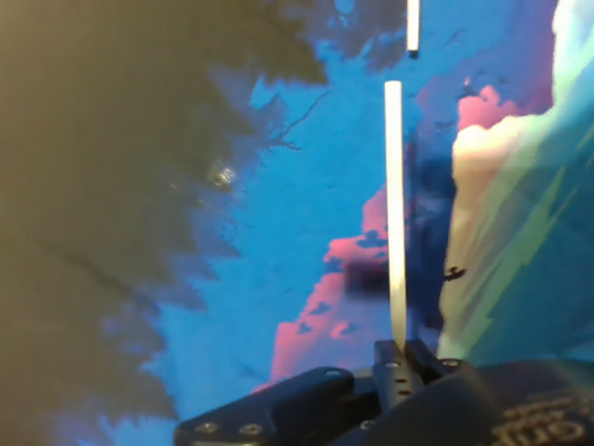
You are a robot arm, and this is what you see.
The point at 281,291 is at a depth of 43 centimeters.
The Euclidean distance from the point at 83,274 to the point at 297,21 measures 25 centimeters.
The point at 297,21 is at a depth of 41 centimeters.
The camera sees the point at 300,281 at a depth of 43 centimeters.
